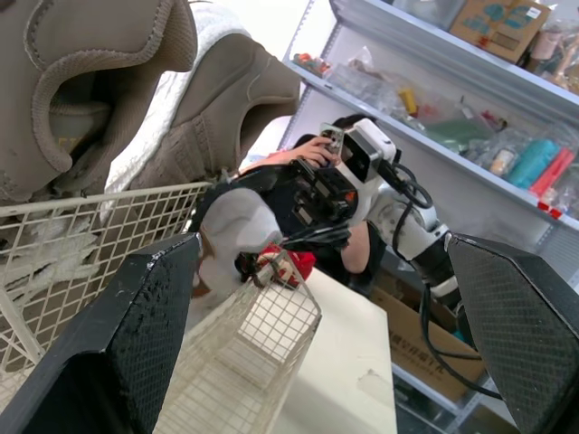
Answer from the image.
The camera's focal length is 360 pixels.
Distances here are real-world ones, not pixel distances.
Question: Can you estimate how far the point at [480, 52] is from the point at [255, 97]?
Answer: 1.349 m

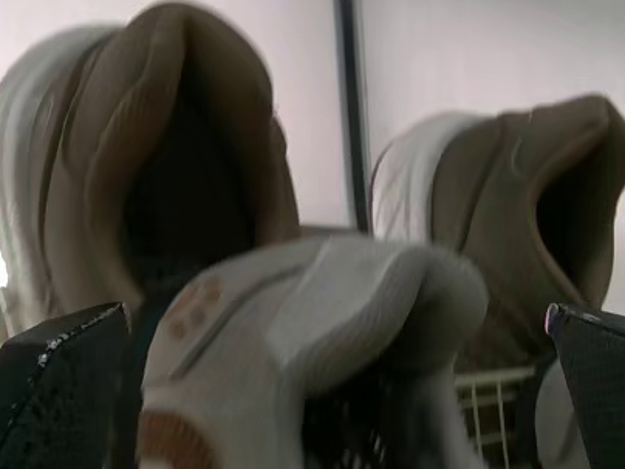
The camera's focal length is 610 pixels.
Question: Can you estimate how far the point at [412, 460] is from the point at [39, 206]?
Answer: 0.114 m

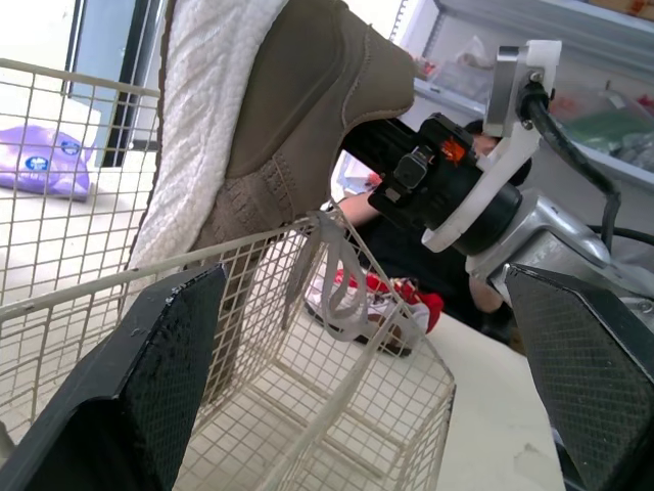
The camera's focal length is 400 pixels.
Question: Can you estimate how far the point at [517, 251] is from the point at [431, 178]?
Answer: 0.060 m

